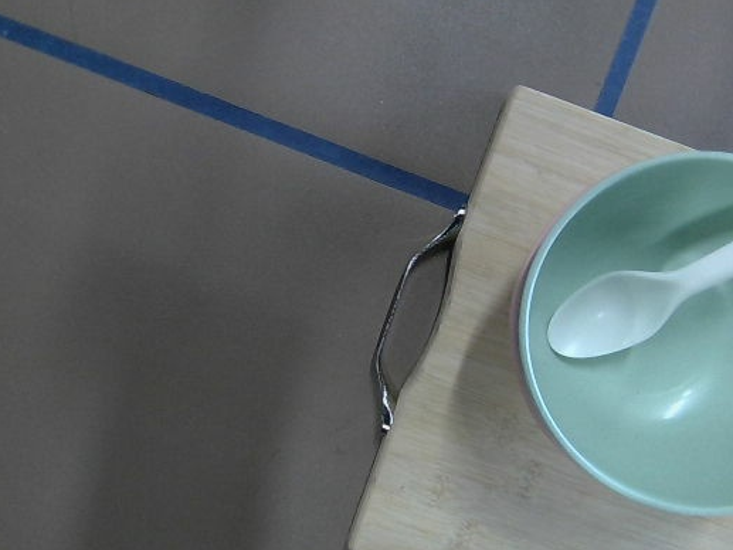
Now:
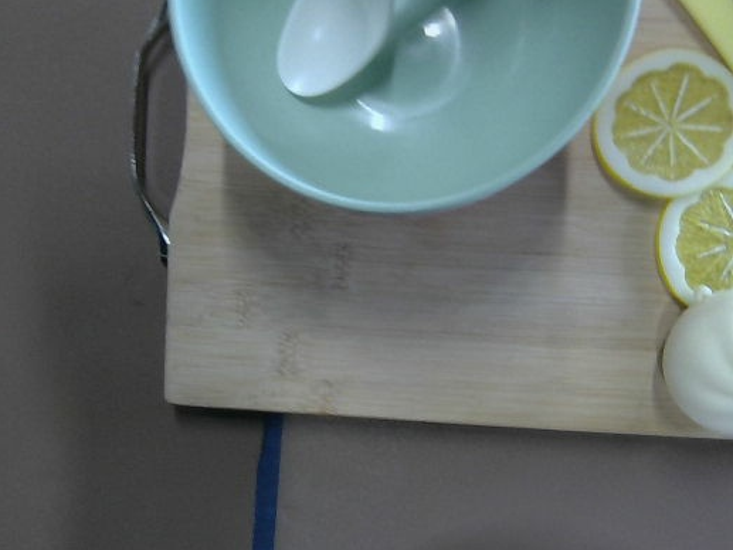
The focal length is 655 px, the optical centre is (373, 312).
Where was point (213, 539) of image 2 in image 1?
out of view
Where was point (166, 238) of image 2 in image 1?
[390, 413]
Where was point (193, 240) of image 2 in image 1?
[415, 423]
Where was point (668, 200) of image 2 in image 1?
out of view
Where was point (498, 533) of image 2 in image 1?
out of view
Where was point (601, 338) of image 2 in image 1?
out of view
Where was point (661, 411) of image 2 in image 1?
out of view
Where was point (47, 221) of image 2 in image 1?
[290, 367]
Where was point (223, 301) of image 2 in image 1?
[424, 480]
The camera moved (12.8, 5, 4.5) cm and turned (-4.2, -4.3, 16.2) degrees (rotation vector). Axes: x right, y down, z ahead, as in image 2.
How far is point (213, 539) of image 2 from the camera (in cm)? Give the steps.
In image 1: out of view, so can't triangulate
Depth by eye: about 28.9 cm
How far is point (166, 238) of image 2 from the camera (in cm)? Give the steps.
In image 1: (390, 413)
Lens distortion: small
Without the rotation = (390, 413) rotated by (4.2, 4.3, -16.2) degrees = (459, 350)
Disparity in x = 459 - 166 = 293 px
Pixels from centre = 459 - 373 = 86 px
Depth = (focal length * move right - pixels from centre * move ahead) / disparity = (655 * 12.8 - 86 * 4.5) / 293 = (8384 - 387) / 293 = 7997 / 293 = 27.3 cm
